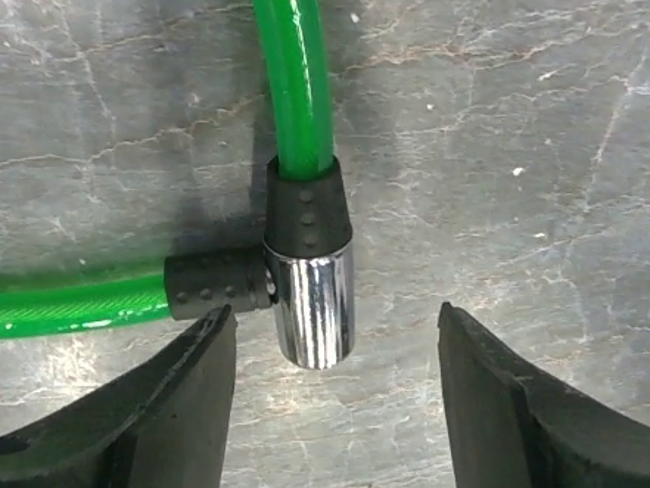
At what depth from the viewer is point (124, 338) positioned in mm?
186

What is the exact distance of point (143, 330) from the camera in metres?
0.186

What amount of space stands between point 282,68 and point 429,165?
5.3 centimetres

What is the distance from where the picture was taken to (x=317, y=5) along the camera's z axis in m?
0.125

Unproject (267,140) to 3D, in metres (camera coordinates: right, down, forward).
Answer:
(-0.014, -0.024, 0.152)

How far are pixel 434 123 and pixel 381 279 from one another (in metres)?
0.051

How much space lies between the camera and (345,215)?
149 millimetres

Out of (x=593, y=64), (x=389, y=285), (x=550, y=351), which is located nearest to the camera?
(x=593, y=64)

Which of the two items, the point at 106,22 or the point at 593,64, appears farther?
the point at 593,64

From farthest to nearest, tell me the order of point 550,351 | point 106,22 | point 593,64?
point 550,351, point 593,64, point 106,22

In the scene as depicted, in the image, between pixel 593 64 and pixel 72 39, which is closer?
pixel 72 39

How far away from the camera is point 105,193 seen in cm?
15.5

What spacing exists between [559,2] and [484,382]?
9.1 cm

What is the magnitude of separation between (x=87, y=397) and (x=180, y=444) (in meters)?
0.016

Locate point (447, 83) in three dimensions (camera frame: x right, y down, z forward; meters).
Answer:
(0.029, -0.038, 0.150)

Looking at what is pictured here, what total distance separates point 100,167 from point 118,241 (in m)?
0.022

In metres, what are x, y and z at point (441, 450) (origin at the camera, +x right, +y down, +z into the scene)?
(0.046, 0.082, 0.251)

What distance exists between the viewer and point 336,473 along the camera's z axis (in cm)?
24.9

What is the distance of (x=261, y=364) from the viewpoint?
7.96 inches

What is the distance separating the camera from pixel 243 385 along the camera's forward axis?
207mm

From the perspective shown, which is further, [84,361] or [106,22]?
[84,361]

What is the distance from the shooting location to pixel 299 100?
0.130 meters
